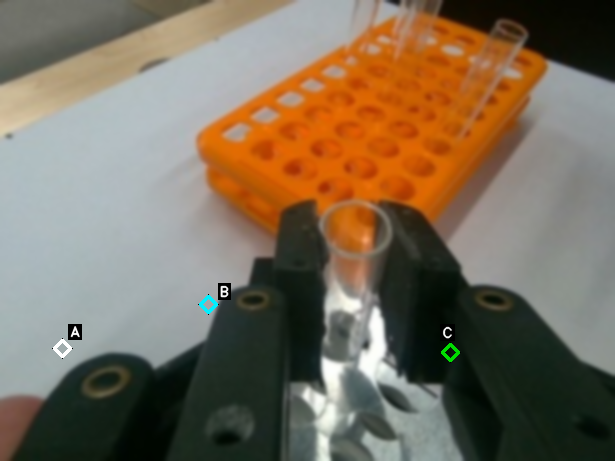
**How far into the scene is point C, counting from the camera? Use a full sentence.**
The distance between the lens and point C is 7.9 centimetres.

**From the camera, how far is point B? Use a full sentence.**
Point B is at a depth of 21.4 centimetres.

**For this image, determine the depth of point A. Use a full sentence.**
Seen from the camera, point A lies at a depth of 19.4 centimetres.

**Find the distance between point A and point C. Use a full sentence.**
A string stretched from point A to point C would measure 18.6 centimetres.

